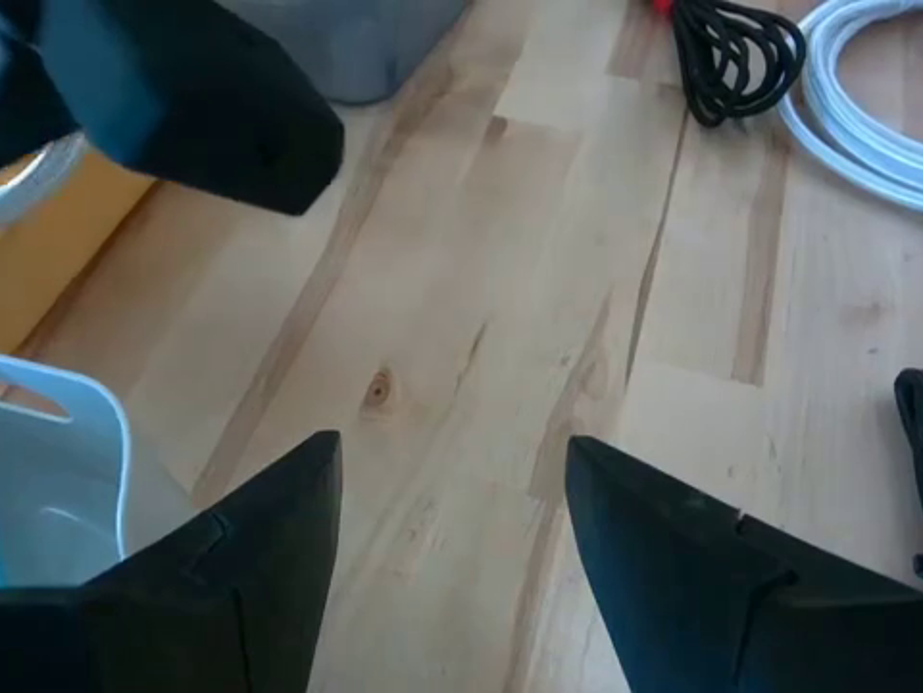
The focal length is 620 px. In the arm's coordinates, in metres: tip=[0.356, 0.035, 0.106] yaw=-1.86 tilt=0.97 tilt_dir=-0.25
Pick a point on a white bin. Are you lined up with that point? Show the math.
White bin: pixel (49, 470)
Spot straight below the gripper: (451, 605)
Offset right in the image: about -0.133 m
Offset up in the image: about 0.041 m
Image right, in the arm's axes = (cos(yaw), sin(yaw)) = (cos(-1.86), sin(-1.86)) = (-0.285, -0.958)
Image up, in the arm's axes = (-sin(yaw), cos(yaw)) = (0.958, -0.285)
Move = offset right * image right + offset up * image up = -0.133 * (-0.285, -0.958) + 0.041 * (0.958, -0.285) = (0.077, 0.116) m
Target = tip + move = (0.356, 0.035) + (0.077, 0.116) = (0.433, 0.151) m
Length of the move = sqrt(0.077^2 + 0.116^2) = 0.139 m
Lined up (within 0.02 m)? 0.139 >= 0.02, so no
